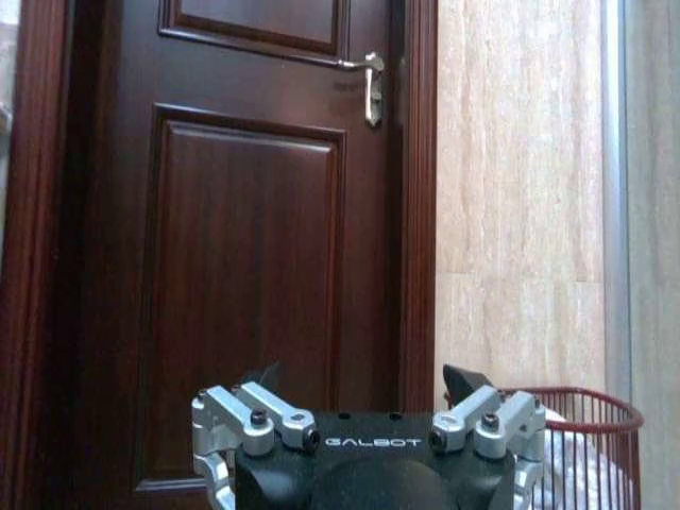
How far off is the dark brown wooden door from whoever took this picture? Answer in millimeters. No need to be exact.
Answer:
811 millimetres.
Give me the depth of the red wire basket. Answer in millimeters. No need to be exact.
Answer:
589 millimetres.
